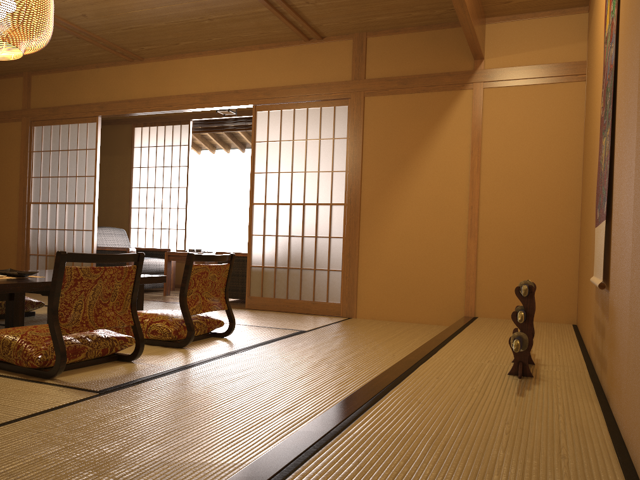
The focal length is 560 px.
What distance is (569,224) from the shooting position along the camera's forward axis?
4279mm

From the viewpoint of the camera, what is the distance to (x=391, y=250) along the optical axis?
4801 mm

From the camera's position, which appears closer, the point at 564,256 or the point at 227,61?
the point at 564,256

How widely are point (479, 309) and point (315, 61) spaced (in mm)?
2620

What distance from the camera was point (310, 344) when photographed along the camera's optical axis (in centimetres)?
349

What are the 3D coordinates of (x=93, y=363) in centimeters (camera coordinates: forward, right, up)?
(266, -108, -59)

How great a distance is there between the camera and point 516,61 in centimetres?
446

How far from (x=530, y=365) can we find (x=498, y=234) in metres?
2.03

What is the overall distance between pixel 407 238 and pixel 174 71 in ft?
9.62

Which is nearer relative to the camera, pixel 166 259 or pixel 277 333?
pixel 277 333

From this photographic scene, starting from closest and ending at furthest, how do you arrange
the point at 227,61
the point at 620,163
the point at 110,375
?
the point at 620,163
the point at 110,375
the point at 227,61

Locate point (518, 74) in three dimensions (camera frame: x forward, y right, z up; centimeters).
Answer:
(444, 155, 130)

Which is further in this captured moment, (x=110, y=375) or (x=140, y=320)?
(x=140, y=320)

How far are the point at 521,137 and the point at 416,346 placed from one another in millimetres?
1988

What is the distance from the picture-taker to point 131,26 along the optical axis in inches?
197

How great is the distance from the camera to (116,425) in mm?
1805

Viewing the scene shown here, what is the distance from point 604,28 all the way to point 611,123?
843mm

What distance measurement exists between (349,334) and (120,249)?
11.4ft

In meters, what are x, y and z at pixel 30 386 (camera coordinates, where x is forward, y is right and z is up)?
(2.24, -1.16, -0.59)

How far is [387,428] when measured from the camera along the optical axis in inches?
62.1

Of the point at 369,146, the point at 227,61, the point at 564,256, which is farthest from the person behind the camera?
the point at 227,61

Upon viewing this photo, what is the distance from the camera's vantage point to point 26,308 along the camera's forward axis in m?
4.19

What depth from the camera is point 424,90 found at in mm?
4730
